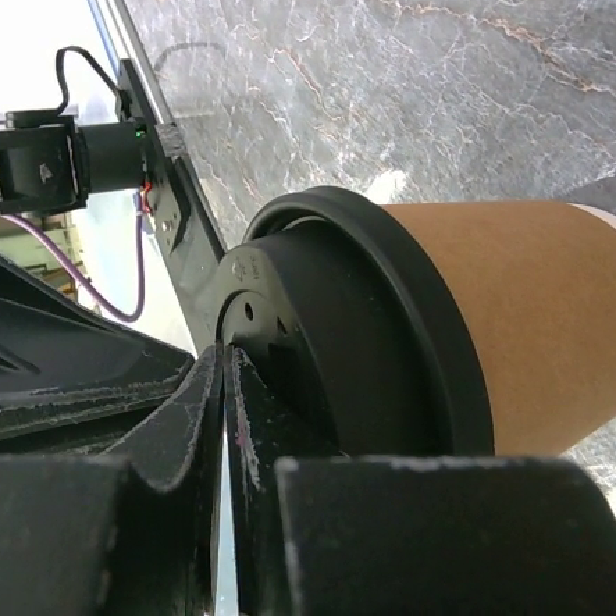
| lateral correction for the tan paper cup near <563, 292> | right |
